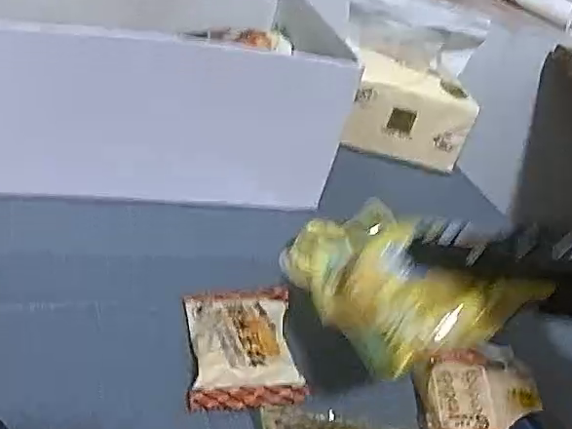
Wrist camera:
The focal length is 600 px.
> Is there an open white cardboard box in this image? Write 1 for yes and 0 for no.
1
> Where in the image can you see the cream tissue box?
(411,120)
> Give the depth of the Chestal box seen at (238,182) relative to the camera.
Chestal box not visible.
